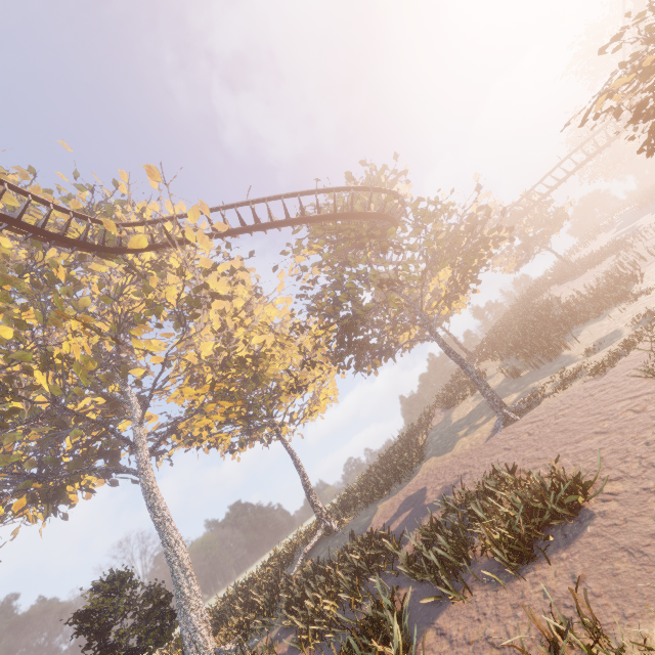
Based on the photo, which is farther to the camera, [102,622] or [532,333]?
[532,333]

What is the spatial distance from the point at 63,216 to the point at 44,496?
1961 cm

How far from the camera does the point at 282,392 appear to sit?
24453 millimetres

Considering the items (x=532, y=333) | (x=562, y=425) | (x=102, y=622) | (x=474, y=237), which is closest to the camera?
(x=562, y=425)

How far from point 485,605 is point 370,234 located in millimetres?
19386

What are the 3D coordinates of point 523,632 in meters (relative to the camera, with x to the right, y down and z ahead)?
(3.86, 6.01, 6.45)

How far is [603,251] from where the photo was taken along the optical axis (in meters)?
33.7

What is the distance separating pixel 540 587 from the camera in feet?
23.1

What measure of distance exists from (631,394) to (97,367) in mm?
28275

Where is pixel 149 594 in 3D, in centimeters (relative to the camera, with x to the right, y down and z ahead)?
(-944, 1417, 1741)

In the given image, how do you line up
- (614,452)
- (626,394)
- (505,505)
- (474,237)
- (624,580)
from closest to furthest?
(624,580) < (614,452) < (505,505) < (626,394) < (474,237)

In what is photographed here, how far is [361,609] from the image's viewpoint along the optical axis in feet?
37.6

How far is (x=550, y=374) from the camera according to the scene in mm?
20312

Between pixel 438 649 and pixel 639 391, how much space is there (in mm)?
10692

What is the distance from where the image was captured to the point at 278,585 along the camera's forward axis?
1945 cm

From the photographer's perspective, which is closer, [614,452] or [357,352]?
[614,452]

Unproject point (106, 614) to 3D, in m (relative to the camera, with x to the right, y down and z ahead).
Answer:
(-10.50, 13.66, 15.59)

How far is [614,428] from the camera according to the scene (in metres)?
10.5

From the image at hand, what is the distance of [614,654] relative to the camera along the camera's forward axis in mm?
5277

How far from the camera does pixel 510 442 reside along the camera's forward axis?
15781 mm

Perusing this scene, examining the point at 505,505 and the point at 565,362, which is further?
the point at 565,362

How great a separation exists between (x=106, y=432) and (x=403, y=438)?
25356 mm

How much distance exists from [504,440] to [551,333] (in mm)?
14124
